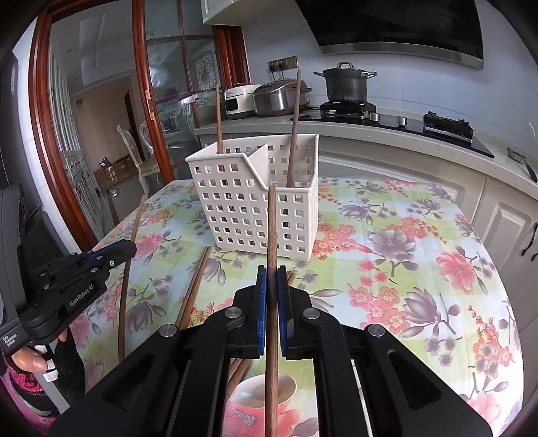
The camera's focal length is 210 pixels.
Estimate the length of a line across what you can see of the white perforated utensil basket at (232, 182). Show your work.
Actual size: about 16.1 cm
Opposite edges: (251, 251), (252, 136)
Apparent size = sqrt((252 - 251)^2 + (251 - 136)^2) = 115 px
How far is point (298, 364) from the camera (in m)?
0.160
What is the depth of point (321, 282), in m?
0.238
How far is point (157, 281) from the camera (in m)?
0.269
